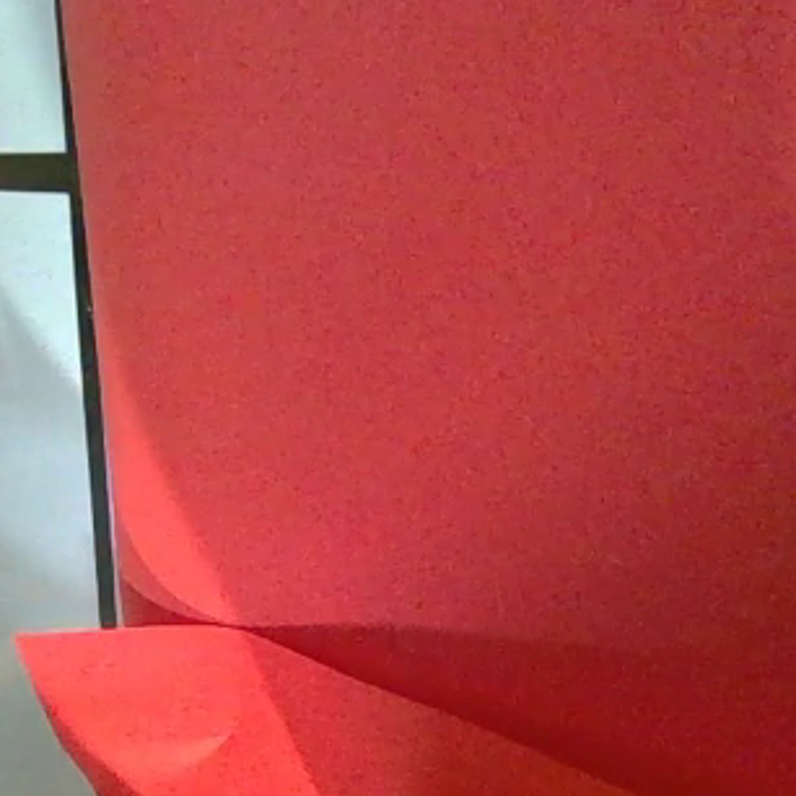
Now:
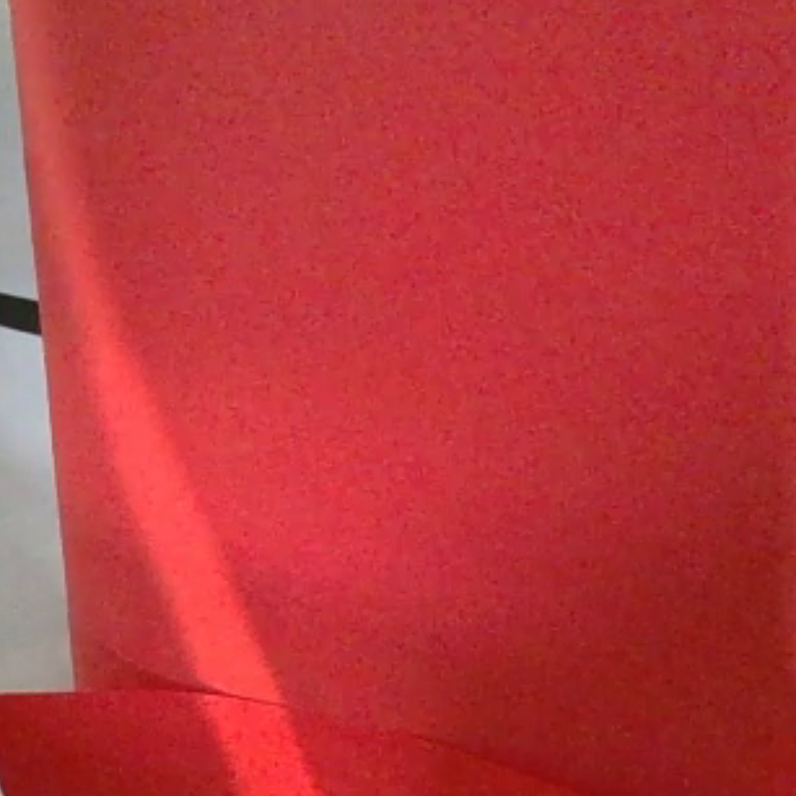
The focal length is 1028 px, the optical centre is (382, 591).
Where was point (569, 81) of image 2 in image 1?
out of view
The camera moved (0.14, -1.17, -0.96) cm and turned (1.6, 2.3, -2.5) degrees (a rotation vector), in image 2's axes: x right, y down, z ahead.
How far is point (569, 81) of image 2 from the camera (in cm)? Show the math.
Match in image 1: out of view, so can't triangulate
Depth ≈ 6.8 cm
